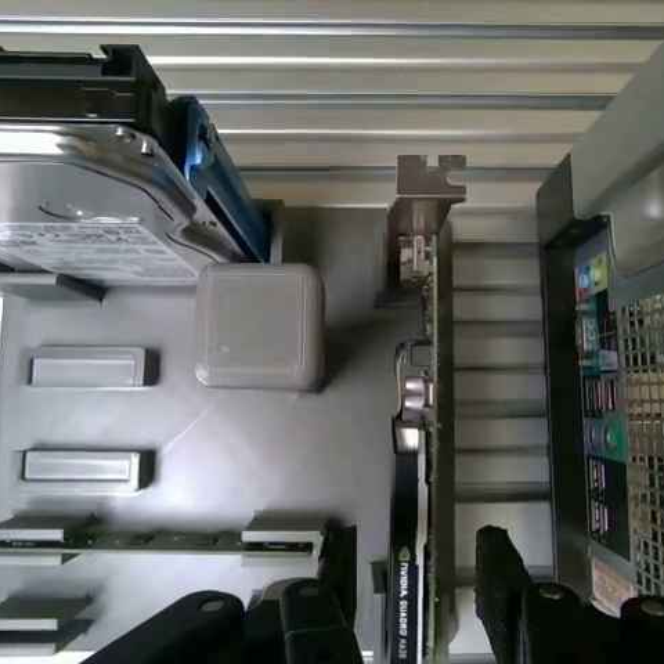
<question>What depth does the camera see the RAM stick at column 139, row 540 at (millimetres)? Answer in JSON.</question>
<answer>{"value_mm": 240}</answer>
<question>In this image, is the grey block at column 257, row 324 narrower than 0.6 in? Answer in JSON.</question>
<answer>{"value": false}</answer>
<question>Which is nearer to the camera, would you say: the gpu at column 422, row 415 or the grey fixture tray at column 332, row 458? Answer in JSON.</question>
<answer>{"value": "gpu"}</answer>
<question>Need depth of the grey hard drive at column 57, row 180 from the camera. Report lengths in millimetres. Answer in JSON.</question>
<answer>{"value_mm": 135}</answer>
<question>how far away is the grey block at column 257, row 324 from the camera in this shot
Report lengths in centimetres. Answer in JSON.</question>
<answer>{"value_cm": 12.2}</answer>
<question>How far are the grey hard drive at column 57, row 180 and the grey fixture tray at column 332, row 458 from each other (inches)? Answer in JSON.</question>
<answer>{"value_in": 6.6}</answer>
